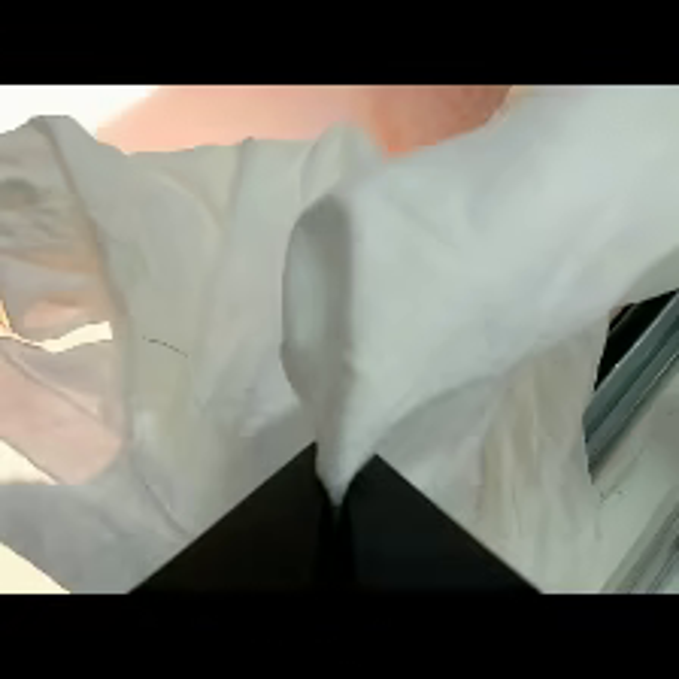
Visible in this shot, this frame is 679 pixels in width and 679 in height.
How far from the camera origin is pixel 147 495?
406 millimetres

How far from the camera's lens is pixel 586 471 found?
52.4 cm

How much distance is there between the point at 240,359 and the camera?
0.426 meters

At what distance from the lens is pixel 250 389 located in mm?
431

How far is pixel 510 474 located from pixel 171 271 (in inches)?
10.56

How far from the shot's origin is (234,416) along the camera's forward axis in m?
0.429

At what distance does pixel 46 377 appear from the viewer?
389 mm

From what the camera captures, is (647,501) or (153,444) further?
(647,501)

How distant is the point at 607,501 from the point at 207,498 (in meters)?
0.310

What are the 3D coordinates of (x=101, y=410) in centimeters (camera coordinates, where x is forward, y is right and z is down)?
(39.9, -11.8, 3.3)

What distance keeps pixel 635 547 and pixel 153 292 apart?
1.330 feet

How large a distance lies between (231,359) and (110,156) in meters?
0.130

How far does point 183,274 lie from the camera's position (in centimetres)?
40.9

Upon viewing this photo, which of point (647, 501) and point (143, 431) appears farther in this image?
point (647, 501)

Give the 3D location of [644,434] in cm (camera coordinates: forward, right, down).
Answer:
(56.9, 25.6, 6.6)

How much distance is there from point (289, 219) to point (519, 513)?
0.251 metres

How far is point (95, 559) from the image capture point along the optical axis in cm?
38.2

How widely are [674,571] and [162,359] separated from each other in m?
0.424

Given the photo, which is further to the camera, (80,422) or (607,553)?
(607,553)

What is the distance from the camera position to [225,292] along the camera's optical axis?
1.368 ft

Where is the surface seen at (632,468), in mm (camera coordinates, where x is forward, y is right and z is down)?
(560, 243, 90)
